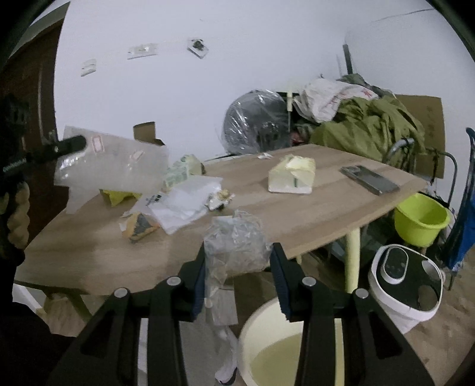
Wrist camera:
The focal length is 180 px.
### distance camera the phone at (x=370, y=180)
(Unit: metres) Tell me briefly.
The range from the camera to the phone at (x=370, y=180) is 0.338m.

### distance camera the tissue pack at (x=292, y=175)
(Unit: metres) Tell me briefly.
The range from the camera to the tissue pack at (x=292, y=175) is 0.351m.

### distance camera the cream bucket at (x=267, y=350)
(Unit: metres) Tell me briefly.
The range from the camera to the cream bucket at (x=267, y=350) is 0.248m.

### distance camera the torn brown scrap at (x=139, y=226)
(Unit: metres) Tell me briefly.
The range from the camera to the torn brown scrap at (x=139, y=226) is 0.274m.

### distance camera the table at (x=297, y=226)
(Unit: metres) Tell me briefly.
The range from the camera to the table at (x=297, y=226) is 0.269m.

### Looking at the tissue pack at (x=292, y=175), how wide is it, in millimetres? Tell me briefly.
A gripper closing on the tissue pack at (x=292, y=175) needs an opening of about 97mm.

